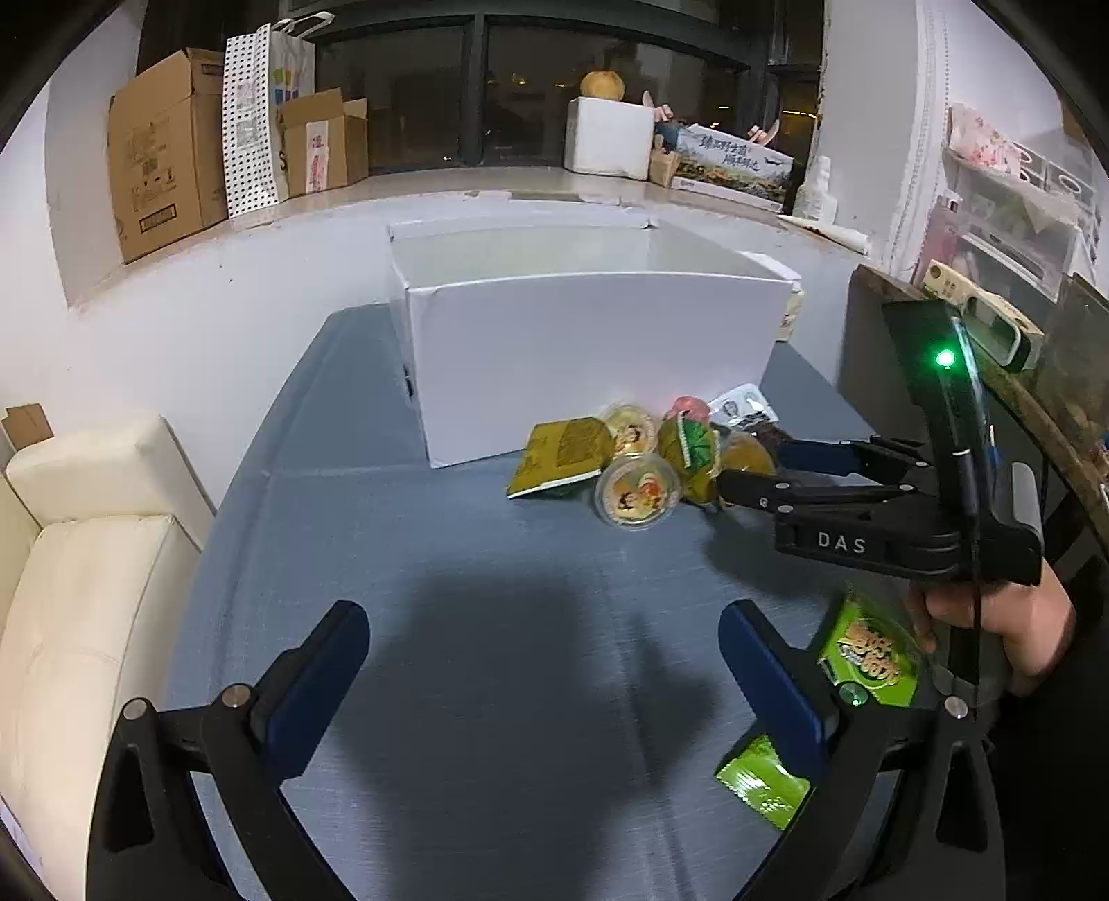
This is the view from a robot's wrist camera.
Width-wise, the yellow packet at column 563, row 452 comes in at 54 millimeters.
From the lens, the white box at column 525, row 326 is about 218 millimeters away.
Seen from the camera, the yellow packet at column 563, row 452 lies at a depth of 235 millimeters.
